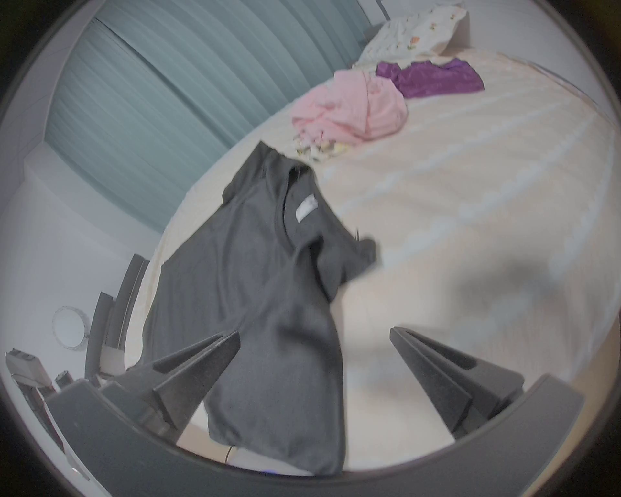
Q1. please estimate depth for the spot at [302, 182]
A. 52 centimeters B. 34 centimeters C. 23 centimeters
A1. C. 23 centimeters

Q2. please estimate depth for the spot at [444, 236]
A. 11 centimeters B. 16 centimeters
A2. A. 11 centimeters

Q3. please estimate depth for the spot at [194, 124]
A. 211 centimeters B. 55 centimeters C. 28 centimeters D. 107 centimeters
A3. D. 107 centimeters

